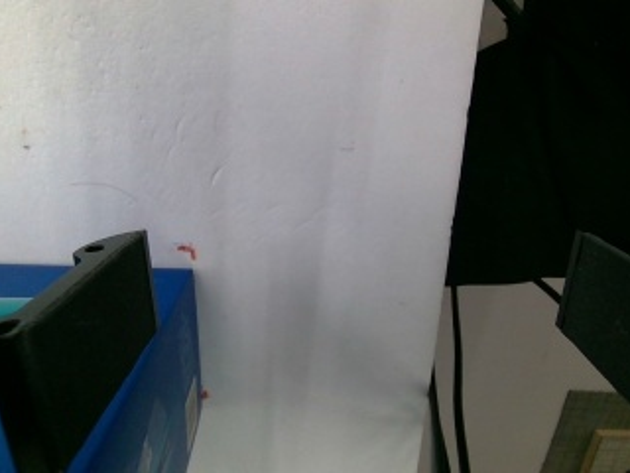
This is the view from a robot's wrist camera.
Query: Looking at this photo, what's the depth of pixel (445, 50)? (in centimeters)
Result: 21.0
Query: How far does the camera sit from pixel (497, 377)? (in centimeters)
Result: 121.5
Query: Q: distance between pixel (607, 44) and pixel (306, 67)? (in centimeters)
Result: 20.6
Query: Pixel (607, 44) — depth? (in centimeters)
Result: 27.1
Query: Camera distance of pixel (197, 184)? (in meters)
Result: 0.224
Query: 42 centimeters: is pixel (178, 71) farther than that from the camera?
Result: No
